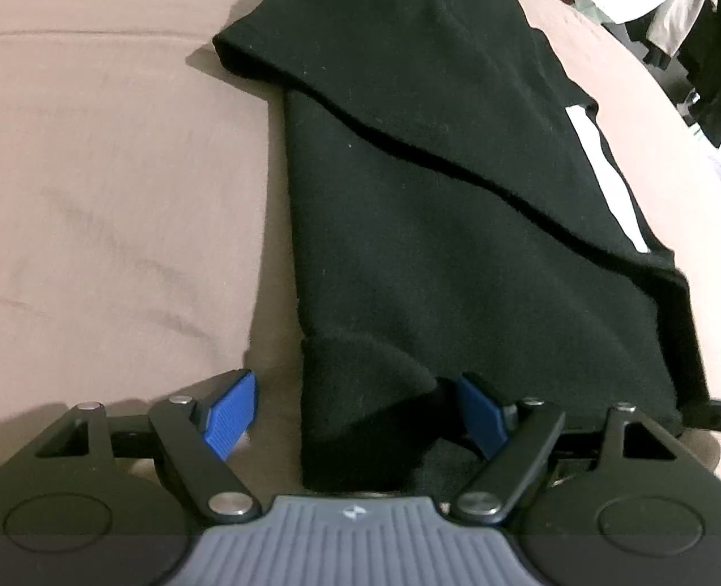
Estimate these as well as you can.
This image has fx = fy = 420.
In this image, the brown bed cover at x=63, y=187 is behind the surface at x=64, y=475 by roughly 8 cm.
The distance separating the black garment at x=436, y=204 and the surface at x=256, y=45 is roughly 12 cm.
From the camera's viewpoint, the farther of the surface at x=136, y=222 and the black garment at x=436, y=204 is the black garment at x=436, y=204.
